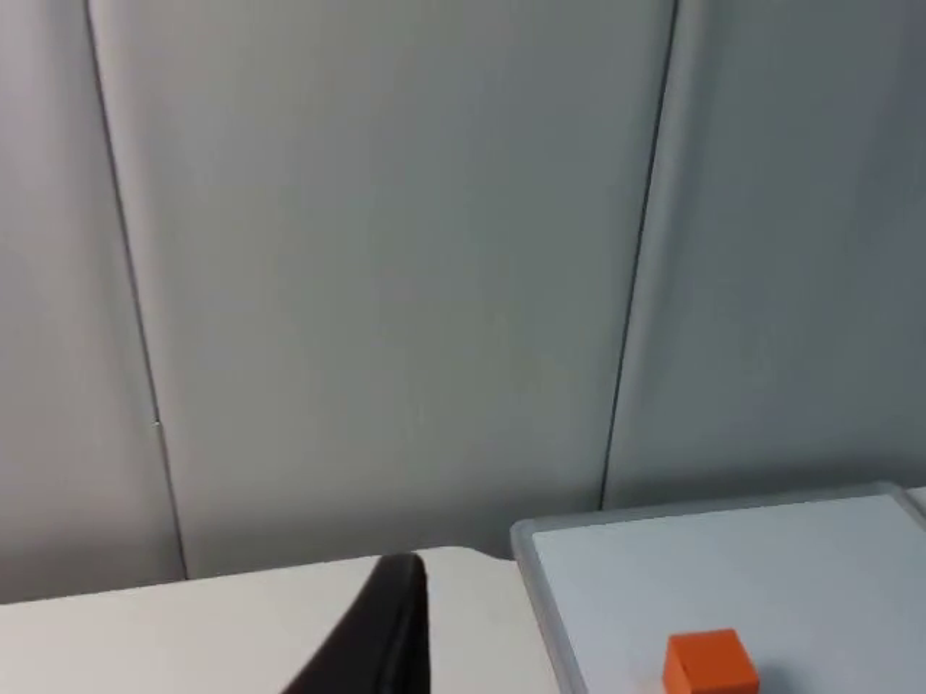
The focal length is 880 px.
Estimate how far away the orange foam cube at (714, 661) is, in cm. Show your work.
Actual size ≈ 5.8 cm
Edges: (666, 661), (750, 661)
Size in pixels = 750 − 666 = 84 px
Distance = focal length × actual size / size in pixels = 880 × 5.8 / 84 = 60.8 cm
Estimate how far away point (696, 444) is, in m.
0.86
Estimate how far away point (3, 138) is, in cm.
59.4
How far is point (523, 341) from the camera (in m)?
0.76
